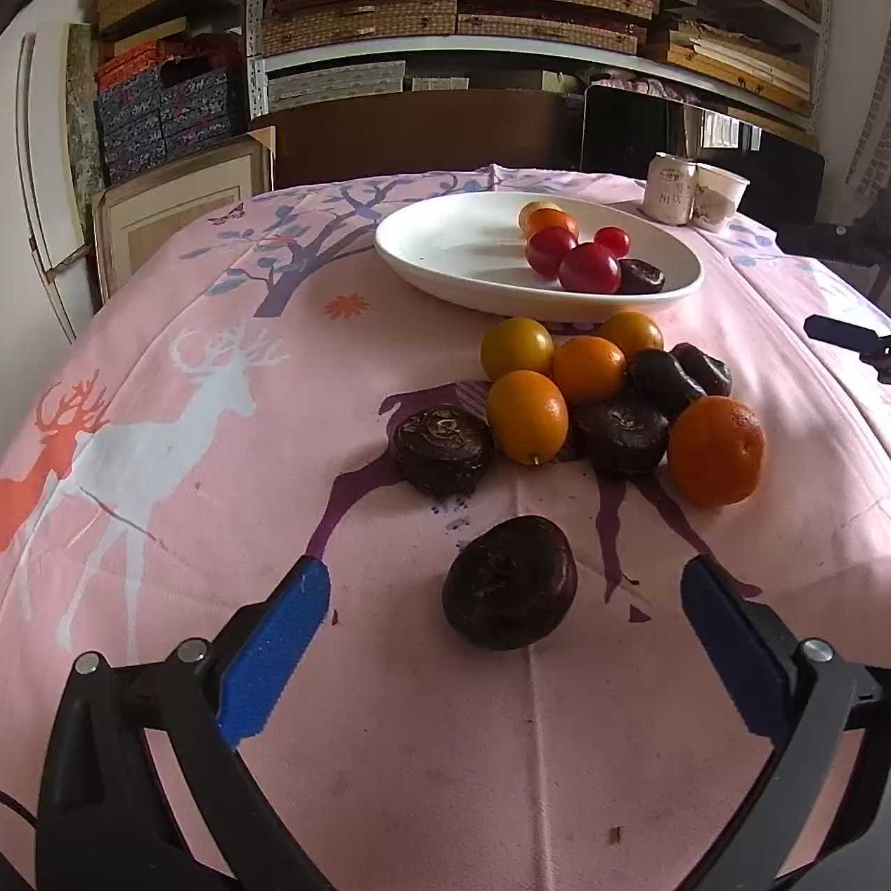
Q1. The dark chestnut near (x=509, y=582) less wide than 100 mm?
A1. yep

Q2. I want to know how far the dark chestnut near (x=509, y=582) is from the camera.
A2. 121 mm

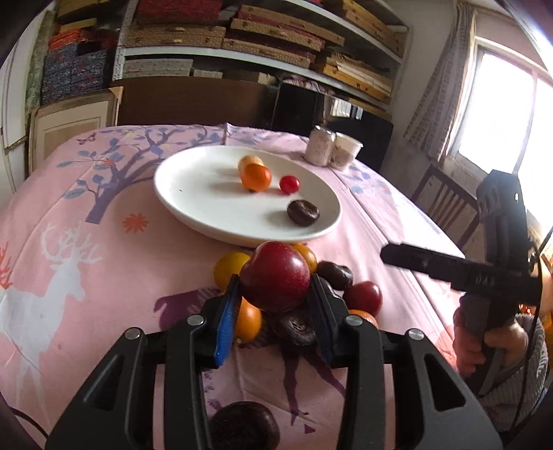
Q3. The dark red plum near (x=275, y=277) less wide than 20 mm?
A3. nope

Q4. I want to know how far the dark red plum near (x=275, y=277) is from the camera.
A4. 98 mm

